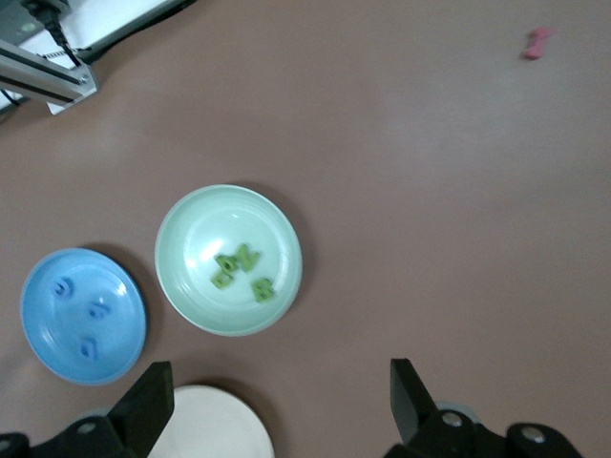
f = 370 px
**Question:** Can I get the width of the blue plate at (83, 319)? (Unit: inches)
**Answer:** 7.9 in

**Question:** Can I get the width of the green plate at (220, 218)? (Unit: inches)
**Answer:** 7.8 in

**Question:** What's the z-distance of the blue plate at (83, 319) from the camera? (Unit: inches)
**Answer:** 21.5 in

